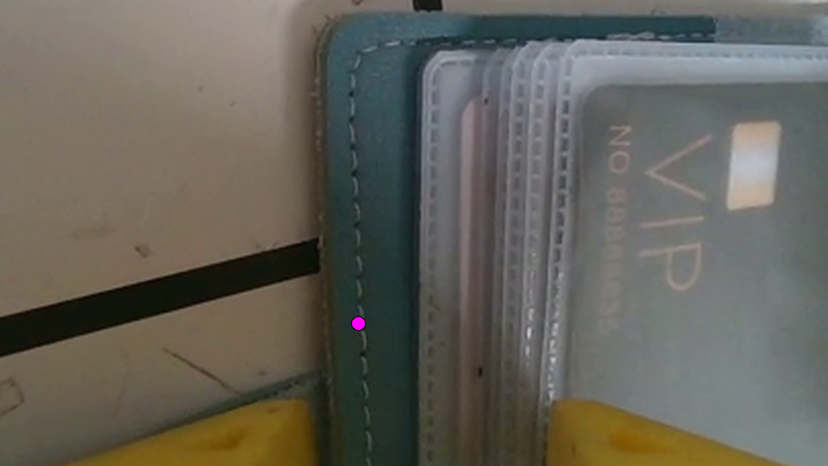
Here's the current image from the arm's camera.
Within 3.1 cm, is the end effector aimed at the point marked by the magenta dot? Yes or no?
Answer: Yes
